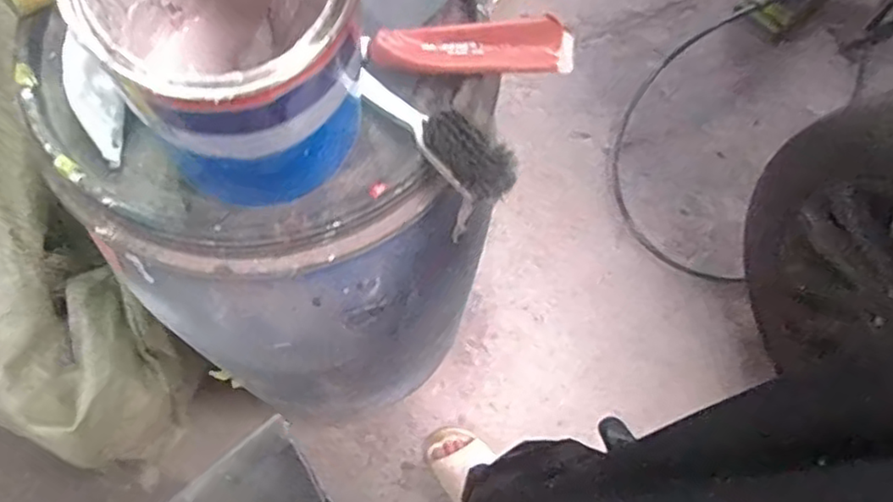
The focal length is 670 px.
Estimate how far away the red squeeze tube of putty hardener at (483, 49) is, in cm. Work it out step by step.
Opposite edges: (366, 47), (573, 43)
Physical span ≈ 16.9 cm
Span in pixels = sqrt((573 - 366)^2 + (47 - 43)^2) = 207 px
Distance from the camera = focal length * physical span / span in pixels = 670 * 16.9 / 207 = 54.7 cm
